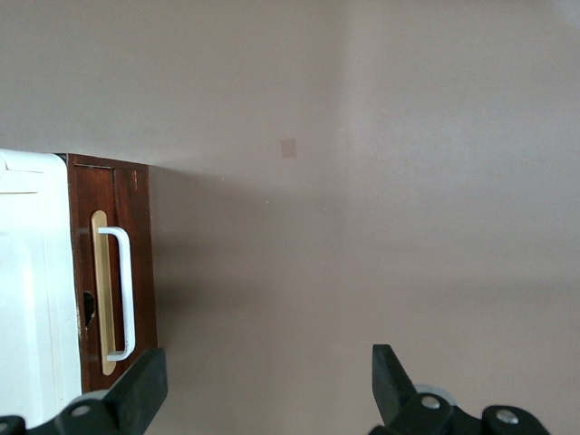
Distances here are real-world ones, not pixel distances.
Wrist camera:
Question: I'd like to know the distance between the point at column 282, row 227 and the point at column 394, row 102.
Answer: 27.5 cm

Question: depth of the point at column 533, row 303
Answer: 61.2 cm

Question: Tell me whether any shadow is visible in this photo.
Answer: Yes, a soft shadow is visible to the right of the wooden piece.

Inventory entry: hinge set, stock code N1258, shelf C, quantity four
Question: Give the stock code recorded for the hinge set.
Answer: N1258

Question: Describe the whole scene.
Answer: A white panel and a dark brown wooden piece with a white handle stand at the left, in front of a mostly bare, pale greyish-beige surface. The handle is mounted over a light tan strip. Two black gripper fingers reach in from the bottom of the view.

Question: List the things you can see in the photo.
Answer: A white panel, a dark brown wooden piece with a white handle on a tan strip, a plain pale surface with a small square mark, and two black gripper fingers.

